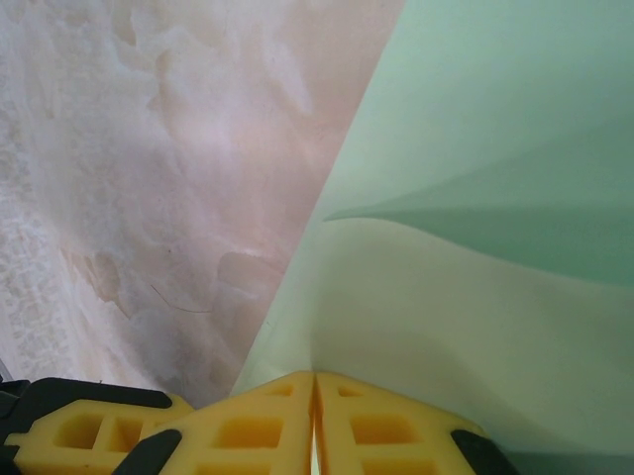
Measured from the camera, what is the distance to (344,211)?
75mm

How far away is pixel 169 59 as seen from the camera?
0.10 m

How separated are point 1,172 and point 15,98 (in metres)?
0.09

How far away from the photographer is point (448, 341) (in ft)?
0.22

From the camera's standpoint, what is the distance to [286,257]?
9.0cm

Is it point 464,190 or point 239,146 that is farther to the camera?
point 239,146

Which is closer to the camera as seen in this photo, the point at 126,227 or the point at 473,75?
the point at 473,75

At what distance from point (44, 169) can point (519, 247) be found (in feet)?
0.72

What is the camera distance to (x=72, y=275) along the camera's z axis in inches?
8.06

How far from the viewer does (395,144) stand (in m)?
0.06

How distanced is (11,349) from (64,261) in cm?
31.8

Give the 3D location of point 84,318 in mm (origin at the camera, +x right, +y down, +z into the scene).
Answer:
(-127, 42, 210)

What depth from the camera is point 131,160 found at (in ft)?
0.42

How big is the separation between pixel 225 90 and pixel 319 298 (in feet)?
0.17

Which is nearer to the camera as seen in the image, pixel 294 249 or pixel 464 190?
pixel 464 190

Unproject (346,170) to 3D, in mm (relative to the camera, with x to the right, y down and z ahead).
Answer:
(5, -13, 73)

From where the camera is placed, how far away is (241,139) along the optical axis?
90 millimetres

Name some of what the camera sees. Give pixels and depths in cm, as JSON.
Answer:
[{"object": "paper", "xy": [475, 297], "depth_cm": 6.1}]
